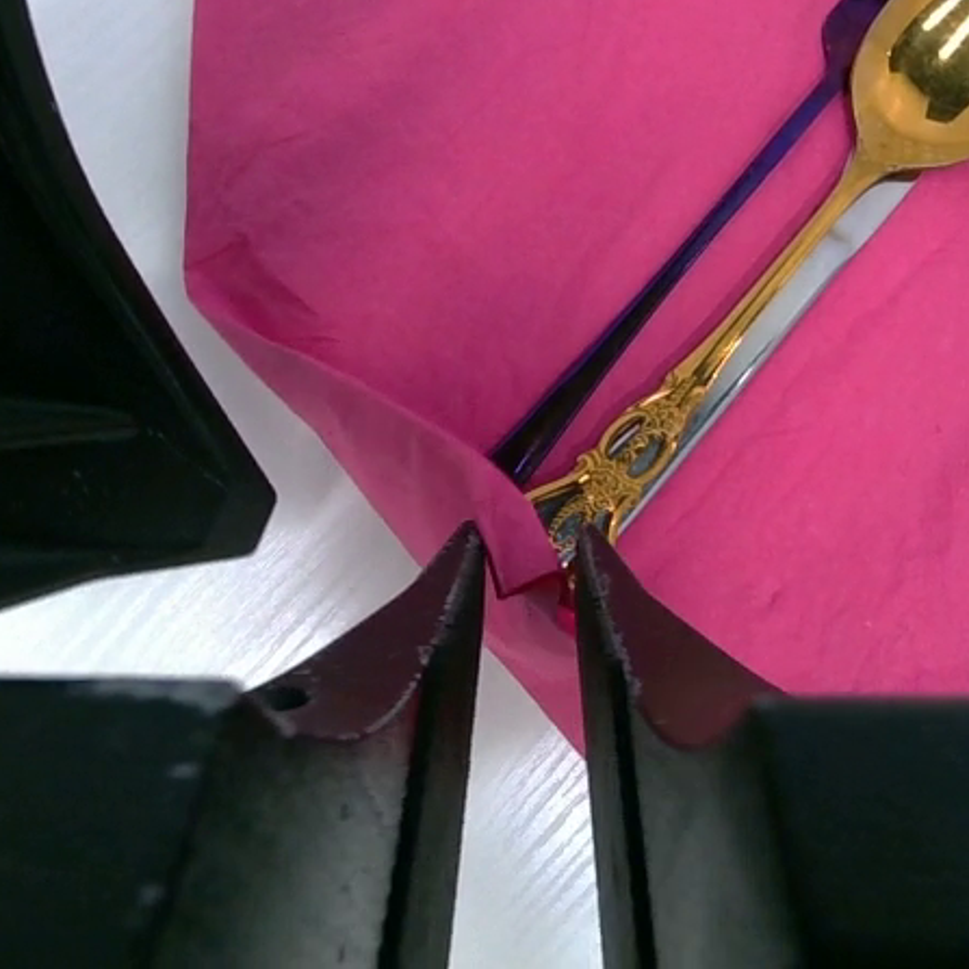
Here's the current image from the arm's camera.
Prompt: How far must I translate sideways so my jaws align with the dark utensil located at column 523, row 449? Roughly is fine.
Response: 2 millimetres left

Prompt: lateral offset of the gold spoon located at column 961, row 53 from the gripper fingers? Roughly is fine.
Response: 96 millimetres right

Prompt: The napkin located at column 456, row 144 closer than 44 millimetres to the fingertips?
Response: No

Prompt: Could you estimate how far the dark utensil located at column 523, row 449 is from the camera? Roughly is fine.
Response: 193 millimetres

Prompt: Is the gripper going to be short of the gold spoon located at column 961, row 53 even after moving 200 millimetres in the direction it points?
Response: No

